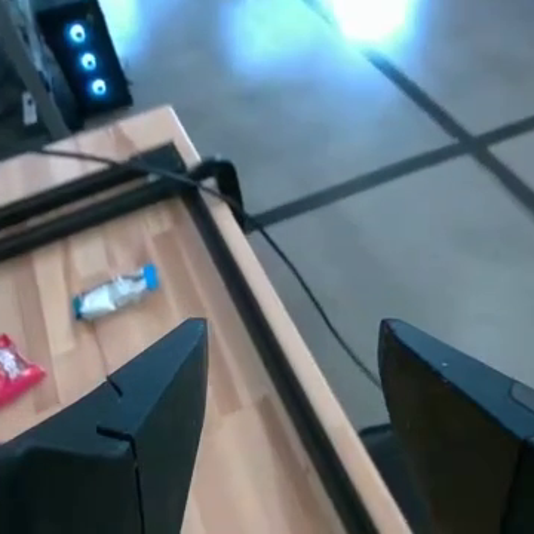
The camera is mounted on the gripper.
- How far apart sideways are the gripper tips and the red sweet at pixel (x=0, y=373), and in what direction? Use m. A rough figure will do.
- Left: 0.25 meters
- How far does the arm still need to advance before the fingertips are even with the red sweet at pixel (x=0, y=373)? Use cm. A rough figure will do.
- 28 centimeters
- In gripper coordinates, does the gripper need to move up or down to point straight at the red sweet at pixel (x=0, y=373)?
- Down
